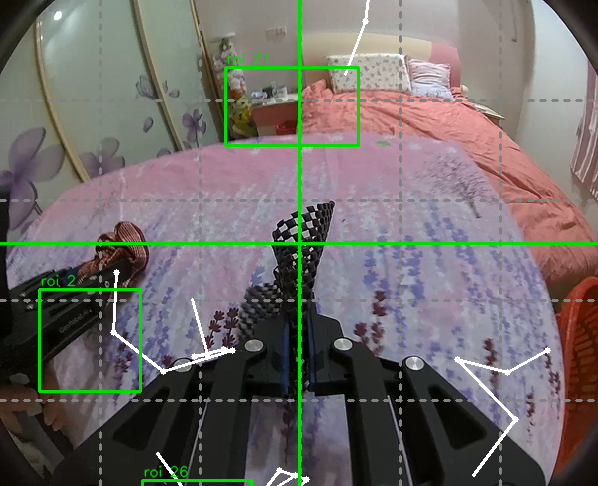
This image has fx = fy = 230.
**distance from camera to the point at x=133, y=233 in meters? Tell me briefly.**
Roughly 0.168 m.

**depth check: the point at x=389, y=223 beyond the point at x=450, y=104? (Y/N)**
N.

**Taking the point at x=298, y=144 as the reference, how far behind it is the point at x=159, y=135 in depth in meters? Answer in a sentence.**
That's about 0.858 m.

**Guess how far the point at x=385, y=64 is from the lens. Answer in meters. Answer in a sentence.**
It's roughly 1.329 m from the lens.

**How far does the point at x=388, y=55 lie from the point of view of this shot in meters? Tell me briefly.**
About 1.291 m from the camera.

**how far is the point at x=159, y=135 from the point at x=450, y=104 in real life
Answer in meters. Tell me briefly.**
Approximately 2.109 m.

